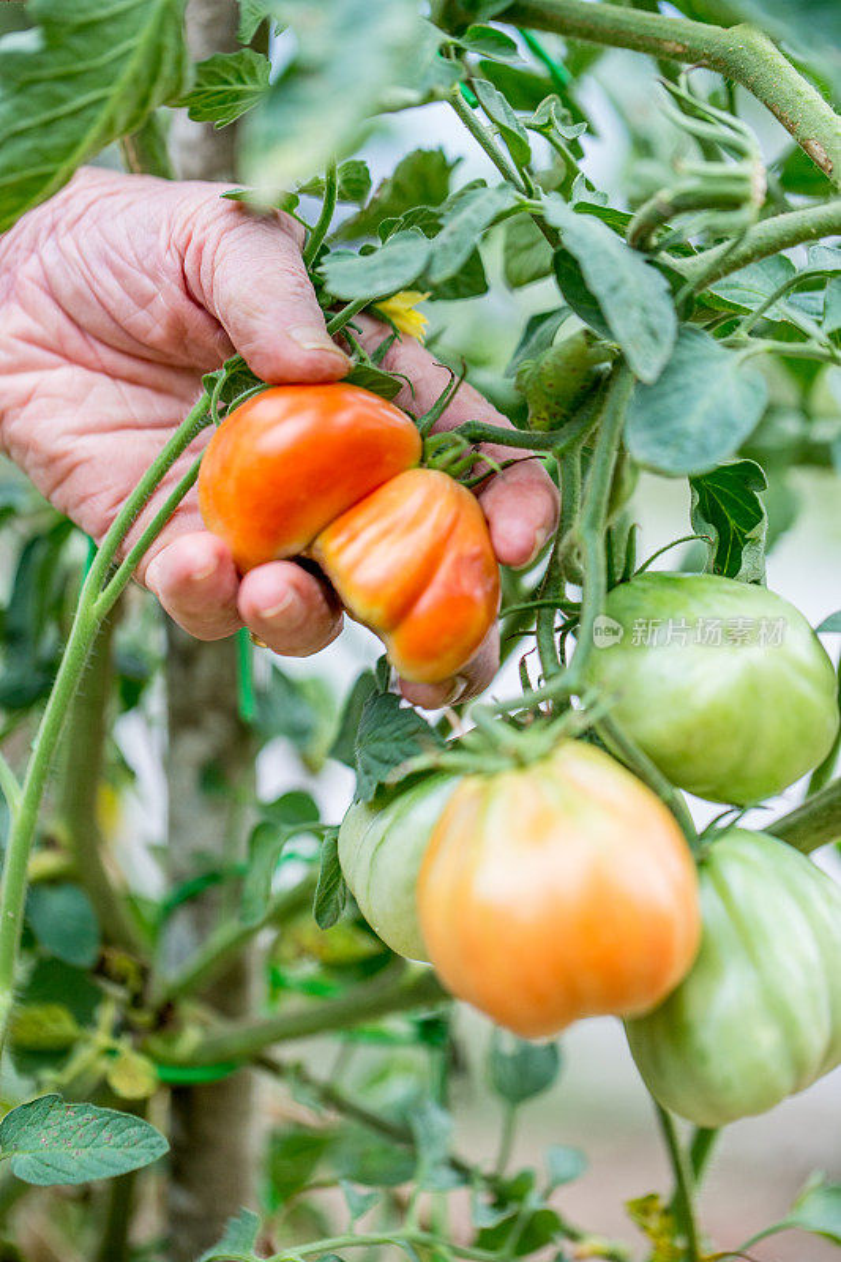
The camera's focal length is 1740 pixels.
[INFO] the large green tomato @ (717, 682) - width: 2.3 in
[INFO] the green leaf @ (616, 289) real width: 0.7 in
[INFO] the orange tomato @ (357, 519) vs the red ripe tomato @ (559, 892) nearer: the red ripe tomato
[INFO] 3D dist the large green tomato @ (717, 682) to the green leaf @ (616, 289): 3.5 in
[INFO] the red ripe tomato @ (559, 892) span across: 2.2 in
